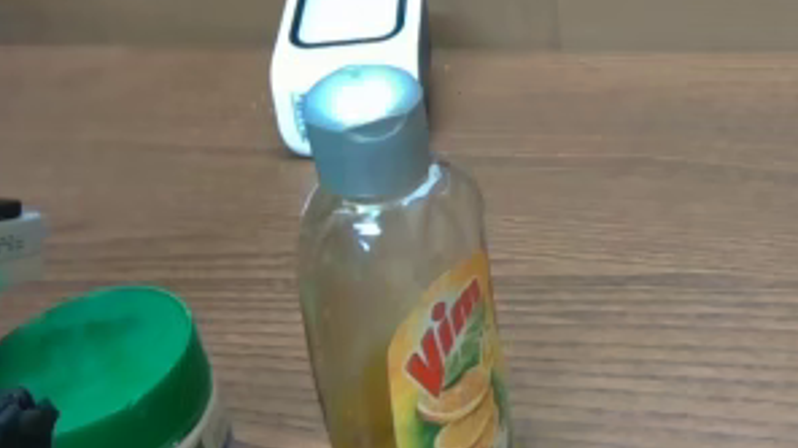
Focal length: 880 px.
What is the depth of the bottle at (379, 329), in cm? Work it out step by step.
True span ≈ 5.1 cm
Edge pixels: (309, 340), (493, 312)
Span in the image = sqrt((493 - 309)^2 + (340 - 312)^2) = 186 px
Distance from the camera = focal length * true span / span in the image = 880 * 5.1 / 186 = 24.1 cm
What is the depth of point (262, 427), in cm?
34.1
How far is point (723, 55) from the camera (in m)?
0.610
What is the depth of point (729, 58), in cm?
60.5
